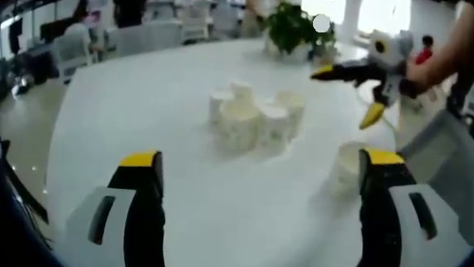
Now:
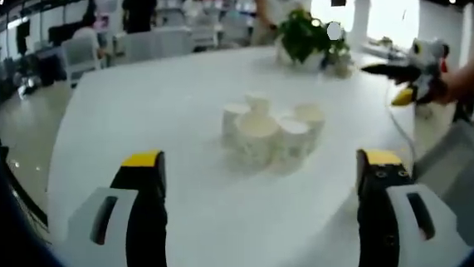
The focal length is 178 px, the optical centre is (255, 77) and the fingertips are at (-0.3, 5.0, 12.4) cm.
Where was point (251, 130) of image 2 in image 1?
[234, 114]
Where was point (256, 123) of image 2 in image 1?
[239, 108]
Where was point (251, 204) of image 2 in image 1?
[235, 184]
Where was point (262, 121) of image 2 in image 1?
[246, 108]
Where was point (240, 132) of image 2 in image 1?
[225, 118]
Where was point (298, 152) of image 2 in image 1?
[280, 136]
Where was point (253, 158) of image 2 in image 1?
[237, 142]
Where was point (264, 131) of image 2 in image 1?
[246, 116]
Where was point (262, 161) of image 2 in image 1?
[246, 145]
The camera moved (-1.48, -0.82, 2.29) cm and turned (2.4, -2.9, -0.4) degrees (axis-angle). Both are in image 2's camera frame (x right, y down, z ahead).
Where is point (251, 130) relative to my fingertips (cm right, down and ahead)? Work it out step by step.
Same point in image 1: (234, 114)
Lens distortion: small
With the camera's turn undone = (234, 114) rotated by (-2.4, 2.9, 0.4) degrees = (243, 122)
Parallax in x = 243 - 251 = -8 px, too small to triangulate
Estimated depth: about 28.0 cm
Right of the camera: about -0.7 cm
Down from the camera: about 8.6 cm
Offset = (right, down, depth) - fingertips = (-0.7, 8.6, 28.0) - (-0.3, 5.0, 12.4) = (-0.4, 3.6, 15.6) cm
Would the fingertips close on that exact spot? no
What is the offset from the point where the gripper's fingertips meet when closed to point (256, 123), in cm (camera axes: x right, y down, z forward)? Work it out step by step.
Same point in image 1: (239, 108)
Lens distortion: small
With the camera's turn undone = (239, 108) rotated by (-2.4, 2.9, 0.4) degrees = (248, 116)
Parallax in x = 248 - 256 = -8 px, too small to triangulate
Estimated depth: about 29.7 cm
Right of the camera: about 0.1 cm
Down from the camera: about 7.9 cm
Offset = (right, down, depth) - fingertips = (0.1, 7.9, 29.7) - (-0.3, 5.0, 12.4) = (0.4, 2.9, 17.3) cm
Would the fingertips close on that exact spot? no
